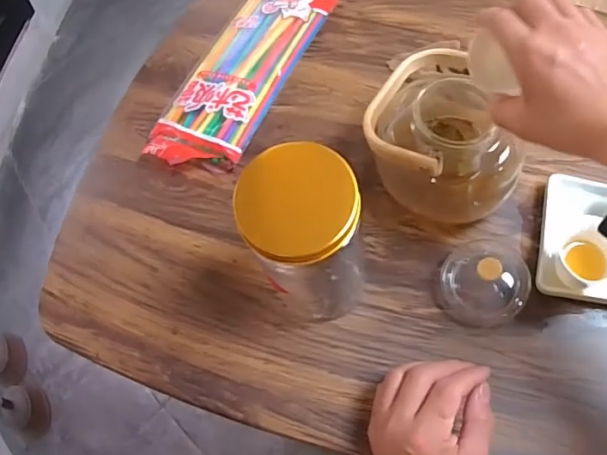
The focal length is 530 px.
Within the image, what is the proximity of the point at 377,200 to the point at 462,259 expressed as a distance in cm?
10.5

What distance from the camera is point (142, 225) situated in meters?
0.54

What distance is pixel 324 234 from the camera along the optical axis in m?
0.34

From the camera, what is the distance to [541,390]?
407 mm

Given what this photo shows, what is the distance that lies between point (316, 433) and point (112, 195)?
0.34m

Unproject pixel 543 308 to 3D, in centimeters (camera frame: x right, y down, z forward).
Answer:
(21.1, 7.6, 43.7)

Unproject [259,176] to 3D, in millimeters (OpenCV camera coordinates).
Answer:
(-30, -33, 352)

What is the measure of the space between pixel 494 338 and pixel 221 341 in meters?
0.24

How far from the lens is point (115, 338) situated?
48.6 cm

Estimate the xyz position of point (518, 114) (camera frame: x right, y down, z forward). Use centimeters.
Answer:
(14.8, -7.9, 33.9)

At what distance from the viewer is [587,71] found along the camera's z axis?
287mm

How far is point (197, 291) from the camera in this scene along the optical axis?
1.625ft

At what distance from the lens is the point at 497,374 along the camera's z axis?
421 mm

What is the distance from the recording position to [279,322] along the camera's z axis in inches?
18.61

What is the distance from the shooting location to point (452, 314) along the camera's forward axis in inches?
17.67
